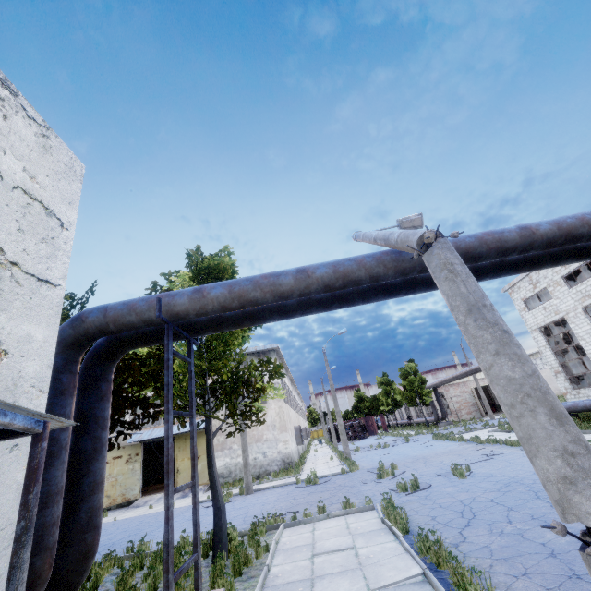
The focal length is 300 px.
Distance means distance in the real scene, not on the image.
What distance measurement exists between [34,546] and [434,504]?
9519 mm

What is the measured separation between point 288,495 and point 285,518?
14.5ft

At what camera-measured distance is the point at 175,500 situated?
20547 millimetres

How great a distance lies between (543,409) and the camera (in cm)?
260

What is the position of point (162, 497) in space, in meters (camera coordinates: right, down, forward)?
(-9.89, 15.05, 22.05)

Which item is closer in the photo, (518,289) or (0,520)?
(0,520)

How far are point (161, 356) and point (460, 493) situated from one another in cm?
1037

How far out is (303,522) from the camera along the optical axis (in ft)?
31.0

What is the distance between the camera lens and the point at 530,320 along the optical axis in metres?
25.6

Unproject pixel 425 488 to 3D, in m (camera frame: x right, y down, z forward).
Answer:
(4.72, 7.00, 10.75)

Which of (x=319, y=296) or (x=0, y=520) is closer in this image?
(x=0, y=520)

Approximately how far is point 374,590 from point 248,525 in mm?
7089

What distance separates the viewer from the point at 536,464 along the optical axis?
2.54m

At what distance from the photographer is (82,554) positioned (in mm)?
4617

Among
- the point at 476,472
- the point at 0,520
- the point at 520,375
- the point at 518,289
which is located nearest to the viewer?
the point at 520,375

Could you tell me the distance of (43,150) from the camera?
4750 mm

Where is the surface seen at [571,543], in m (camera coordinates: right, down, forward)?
(4.91, 4.42, 5.27)

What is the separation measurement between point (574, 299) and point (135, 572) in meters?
28.6

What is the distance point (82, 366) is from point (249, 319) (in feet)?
11.1

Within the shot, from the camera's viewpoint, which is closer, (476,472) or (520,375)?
(520,375)

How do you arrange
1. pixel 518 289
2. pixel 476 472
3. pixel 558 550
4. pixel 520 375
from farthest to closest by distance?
pixel 518 289 → pixel 476 472 → pixel 558 550 → pixel 520 375

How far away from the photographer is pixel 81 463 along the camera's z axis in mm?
5078

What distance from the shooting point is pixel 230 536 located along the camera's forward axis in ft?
29.1
